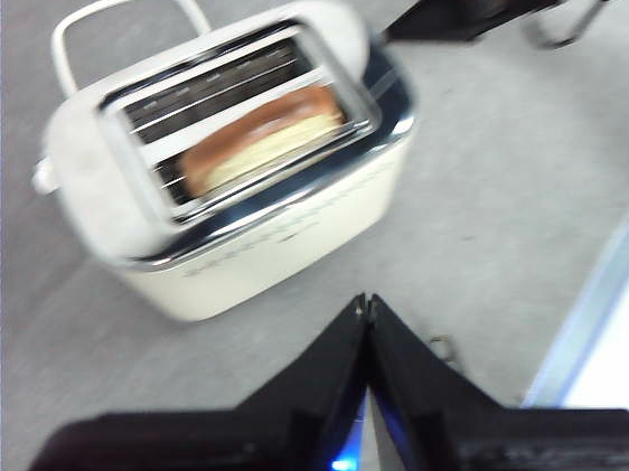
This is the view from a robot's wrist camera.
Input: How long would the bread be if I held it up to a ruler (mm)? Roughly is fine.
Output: 111 mm
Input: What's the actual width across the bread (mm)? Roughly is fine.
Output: 35 mm
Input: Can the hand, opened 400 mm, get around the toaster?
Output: yep
